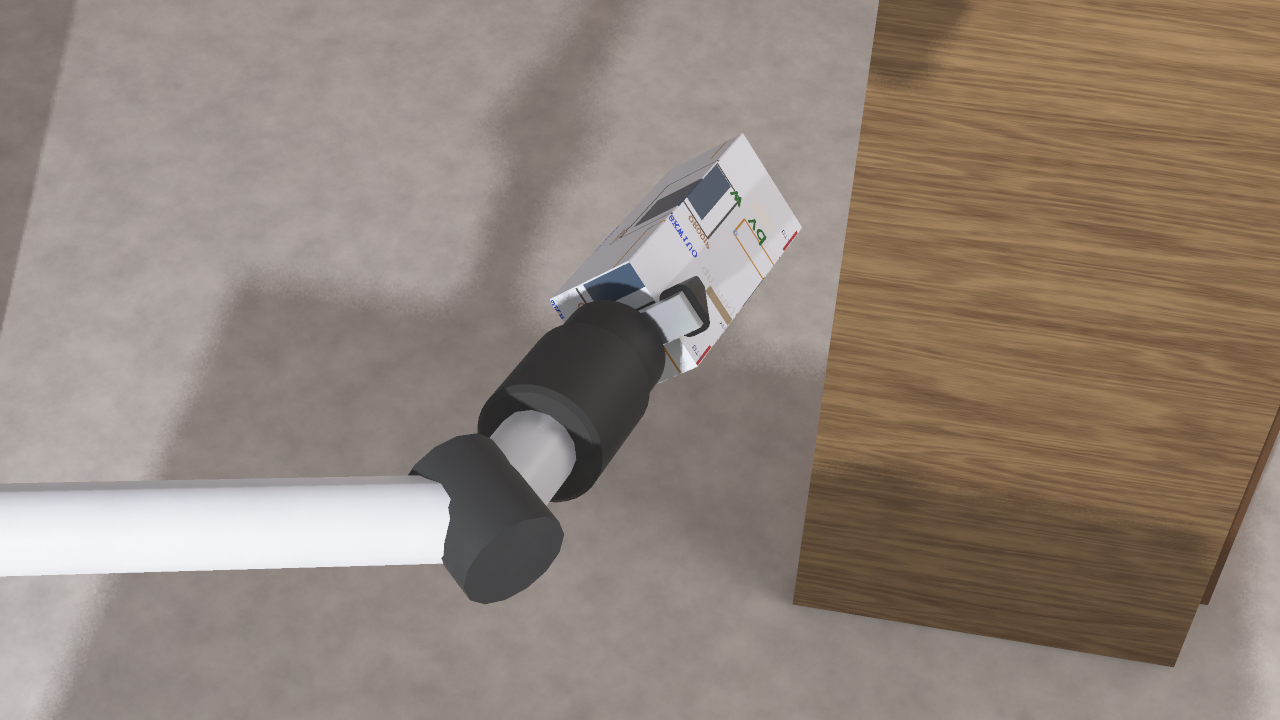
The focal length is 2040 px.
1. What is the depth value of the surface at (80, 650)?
248 centimeters.
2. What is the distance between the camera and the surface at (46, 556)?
93 centimeters.
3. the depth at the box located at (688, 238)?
119 centimeters.
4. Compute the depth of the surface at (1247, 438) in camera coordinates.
217 centimeters.
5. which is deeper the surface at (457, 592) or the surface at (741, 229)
The surface at (457, 592).
